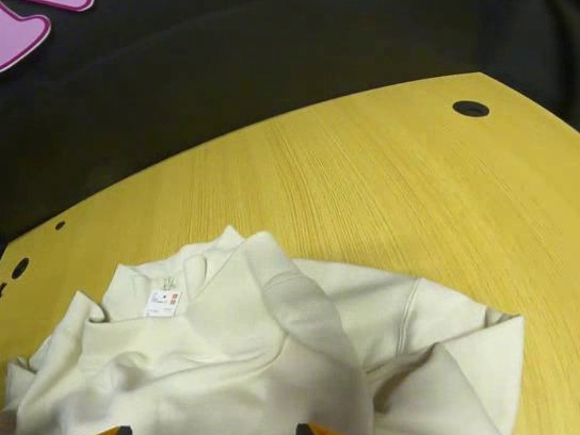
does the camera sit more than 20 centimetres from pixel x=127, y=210 Yes
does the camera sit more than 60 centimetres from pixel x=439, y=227 No
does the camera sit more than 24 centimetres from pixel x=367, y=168 Yes
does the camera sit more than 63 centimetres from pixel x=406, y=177 No
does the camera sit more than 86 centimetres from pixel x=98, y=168 No
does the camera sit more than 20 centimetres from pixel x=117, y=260 Yes
